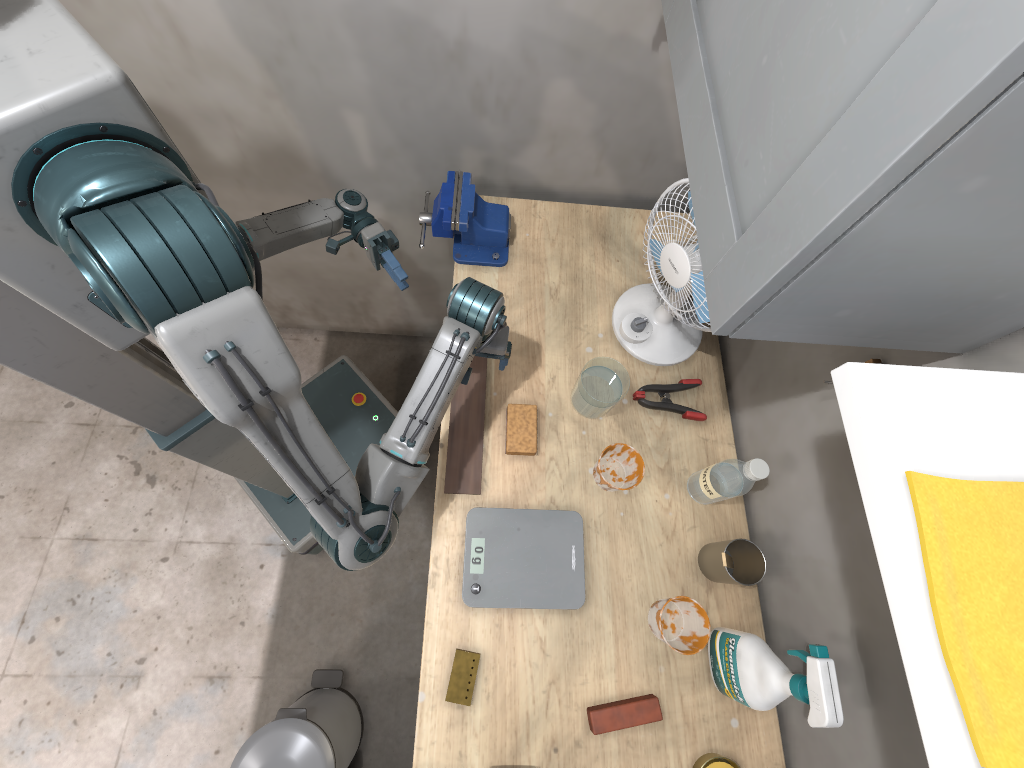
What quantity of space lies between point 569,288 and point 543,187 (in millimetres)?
304

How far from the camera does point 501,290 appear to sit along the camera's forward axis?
1.070 metres

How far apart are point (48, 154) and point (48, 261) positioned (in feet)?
0.346

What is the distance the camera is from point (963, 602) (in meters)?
0.327

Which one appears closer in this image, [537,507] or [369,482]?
[369,482]

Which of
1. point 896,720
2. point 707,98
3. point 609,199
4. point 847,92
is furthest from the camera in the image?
point 609,199

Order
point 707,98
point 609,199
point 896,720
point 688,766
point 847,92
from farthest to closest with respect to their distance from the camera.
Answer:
1. point 609,199
2. point 688,766
3. point 896,720
4. point 707,98
5. point 847,92

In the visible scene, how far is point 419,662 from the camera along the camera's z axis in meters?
1.541

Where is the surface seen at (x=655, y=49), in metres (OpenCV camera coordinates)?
(0.269, -0.627, 0.873)

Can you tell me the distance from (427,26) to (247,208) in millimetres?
749

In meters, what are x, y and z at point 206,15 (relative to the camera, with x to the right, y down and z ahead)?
(-0.549, -0.663, 0.837)

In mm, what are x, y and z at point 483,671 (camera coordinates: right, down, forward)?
(-48, 487, 789)

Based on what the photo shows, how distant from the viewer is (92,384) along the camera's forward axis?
65.2 cm

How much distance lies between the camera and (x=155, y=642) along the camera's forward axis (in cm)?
149.4

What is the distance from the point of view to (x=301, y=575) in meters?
1.604

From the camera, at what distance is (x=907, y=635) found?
0.330 meters

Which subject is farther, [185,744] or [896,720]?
[185,744]

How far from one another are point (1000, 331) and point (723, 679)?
0.638 metres

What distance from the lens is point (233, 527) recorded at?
163.9 cm

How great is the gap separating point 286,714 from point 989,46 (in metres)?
1.590

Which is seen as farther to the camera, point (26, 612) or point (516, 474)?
point (26, 612)

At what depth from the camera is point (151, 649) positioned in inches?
58.52

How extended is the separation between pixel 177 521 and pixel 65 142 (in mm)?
1641
